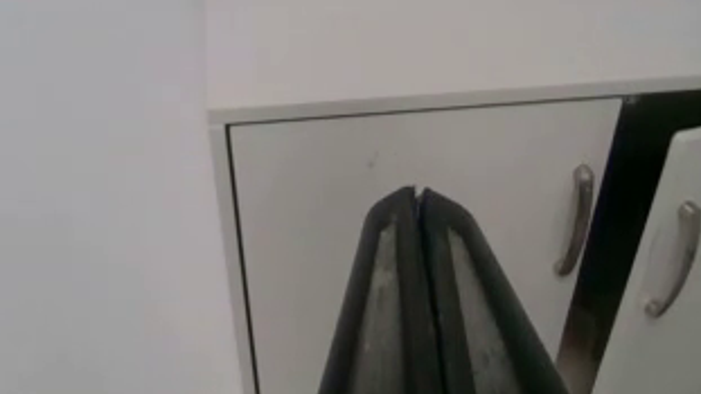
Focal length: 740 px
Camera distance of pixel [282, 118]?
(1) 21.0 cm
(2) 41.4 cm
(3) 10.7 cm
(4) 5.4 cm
(2) 41.4 cm
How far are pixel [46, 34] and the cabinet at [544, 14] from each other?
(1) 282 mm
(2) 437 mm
(2) 437 mm
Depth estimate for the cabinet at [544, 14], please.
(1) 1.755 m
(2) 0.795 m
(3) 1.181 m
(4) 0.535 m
(4) 0.535 m
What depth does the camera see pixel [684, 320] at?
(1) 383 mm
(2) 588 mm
(2) 588 mm
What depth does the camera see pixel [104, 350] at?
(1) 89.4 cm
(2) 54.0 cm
(1) 89.4 cm
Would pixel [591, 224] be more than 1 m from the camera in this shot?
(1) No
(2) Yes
(1) No
